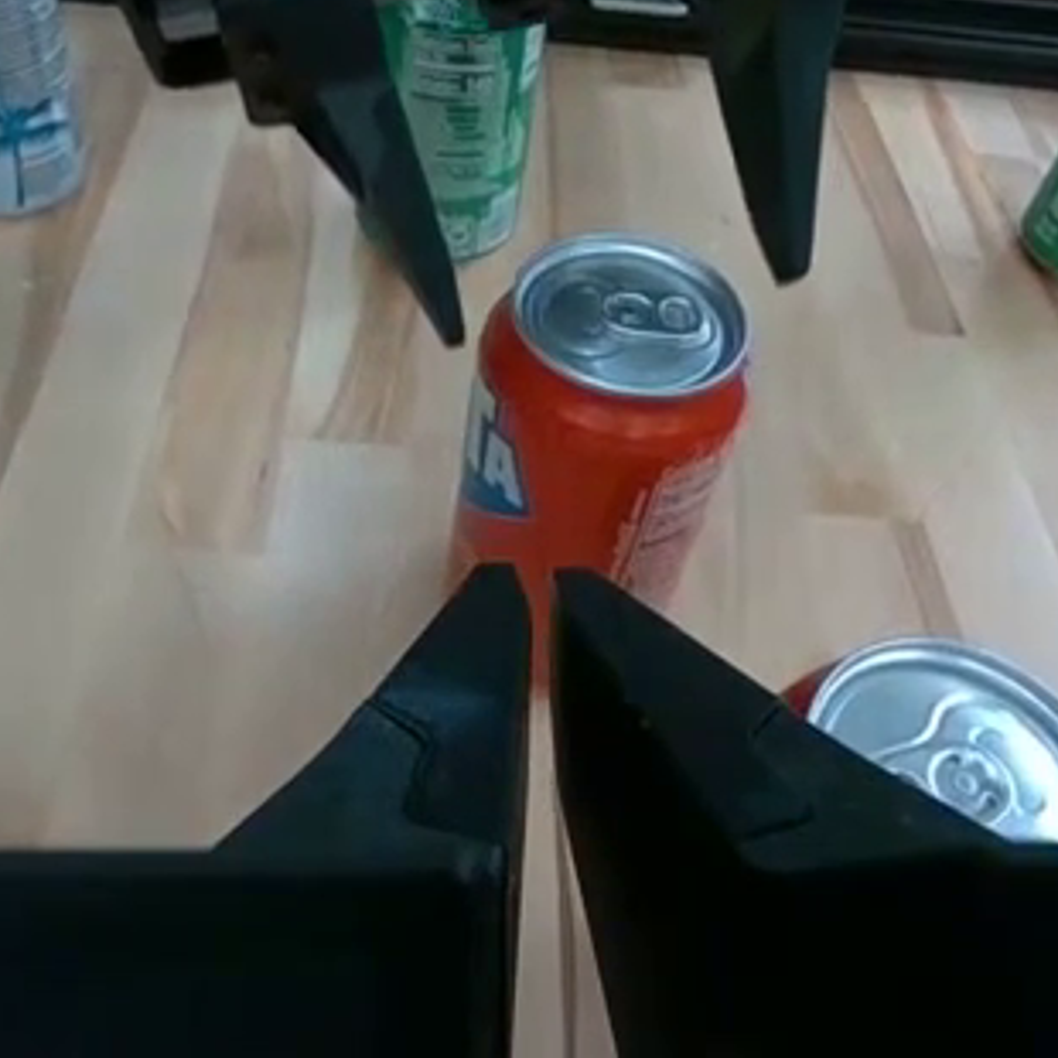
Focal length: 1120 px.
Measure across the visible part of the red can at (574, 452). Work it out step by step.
True size ~ 6.1 cm
Opposite edges: (464, 431), (715, 479)
Apparent size = sqrt((715 - 464)**2 + (479 - 431)**2) = 256 px
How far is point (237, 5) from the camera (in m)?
0.213
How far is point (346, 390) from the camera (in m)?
0.398
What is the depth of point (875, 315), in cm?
45.3
